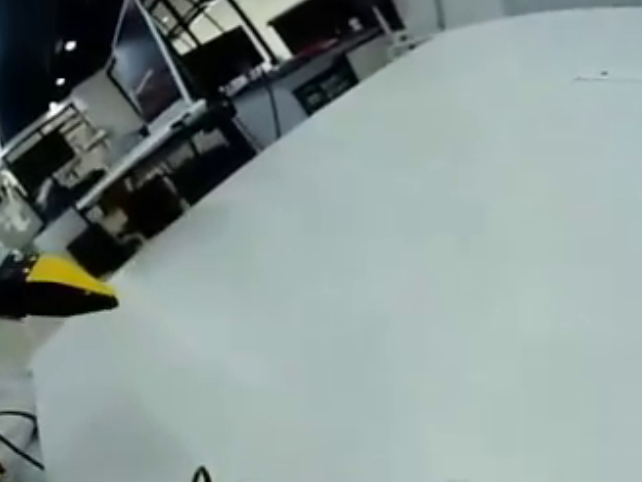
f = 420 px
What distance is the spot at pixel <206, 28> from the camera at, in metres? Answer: 3.448 metres
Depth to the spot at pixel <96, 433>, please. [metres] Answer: 0.215 metres
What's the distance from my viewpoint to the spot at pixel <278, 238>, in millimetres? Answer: 334 millimetres
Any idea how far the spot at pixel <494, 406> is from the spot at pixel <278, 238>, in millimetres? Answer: 231 millimetres
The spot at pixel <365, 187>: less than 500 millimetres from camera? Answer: yes
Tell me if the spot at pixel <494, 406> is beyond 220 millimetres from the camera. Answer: no
